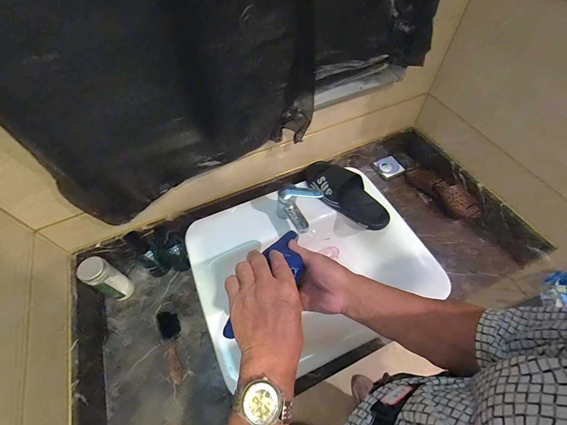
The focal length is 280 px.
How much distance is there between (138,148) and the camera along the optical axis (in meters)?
0.53

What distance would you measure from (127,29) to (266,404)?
0.53 metres

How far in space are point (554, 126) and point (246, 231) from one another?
0.76 meters

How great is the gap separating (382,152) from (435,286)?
0.50 meters

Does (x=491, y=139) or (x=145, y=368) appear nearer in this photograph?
(x=145, y=368)

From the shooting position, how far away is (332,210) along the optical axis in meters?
0.79

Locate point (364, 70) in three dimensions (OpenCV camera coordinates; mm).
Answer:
(196, -342, 676)

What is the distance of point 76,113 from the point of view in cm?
44.9

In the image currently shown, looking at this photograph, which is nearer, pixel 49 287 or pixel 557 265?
pixel 49 287

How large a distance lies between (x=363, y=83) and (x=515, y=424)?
0.68 meters

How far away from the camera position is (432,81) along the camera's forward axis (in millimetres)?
836

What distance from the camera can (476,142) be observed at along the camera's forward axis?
78.8cm

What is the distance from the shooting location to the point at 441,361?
15.33 inches

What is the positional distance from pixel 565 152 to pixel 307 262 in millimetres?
605

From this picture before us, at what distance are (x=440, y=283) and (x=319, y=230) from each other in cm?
33.5

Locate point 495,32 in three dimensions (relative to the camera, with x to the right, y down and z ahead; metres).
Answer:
(0.484, -0.412, 0.642)

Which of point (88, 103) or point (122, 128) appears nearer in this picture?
point (88, 103)

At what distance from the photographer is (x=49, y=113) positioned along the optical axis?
427 mm

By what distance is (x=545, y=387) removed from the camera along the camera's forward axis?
0.21 m

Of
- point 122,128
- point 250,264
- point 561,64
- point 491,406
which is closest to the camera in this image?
point 491,406

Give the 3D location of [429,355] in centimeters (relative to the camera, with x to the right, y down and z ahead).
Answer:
(20.6, 20.2, 39.6)

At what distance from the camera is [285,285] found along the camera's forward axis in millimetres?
350

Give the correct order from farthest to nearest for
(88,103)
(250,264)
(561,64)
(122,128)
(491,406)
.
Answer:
(561,64) > (122,128) > (88,103) > (250,264) > (491,406)
